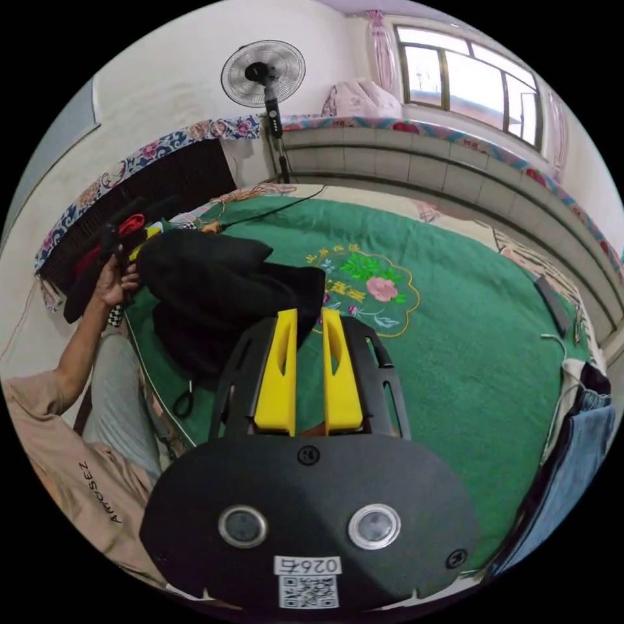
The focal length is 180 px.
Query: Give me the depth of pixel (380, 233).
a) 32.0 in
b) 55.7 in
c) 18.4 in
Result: c
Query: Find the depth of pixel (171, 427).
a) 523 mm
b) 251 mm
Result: b
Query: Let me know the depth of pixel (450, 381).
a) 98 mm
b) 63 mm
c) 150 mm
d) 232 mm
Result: d
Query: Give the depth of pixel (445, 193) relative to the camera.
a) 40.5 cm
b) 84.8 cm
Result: b
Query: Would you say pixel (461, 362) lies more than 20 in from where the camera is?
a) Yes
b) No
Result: b
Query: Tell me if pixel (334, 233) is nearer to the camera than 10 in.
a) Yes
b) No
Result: b
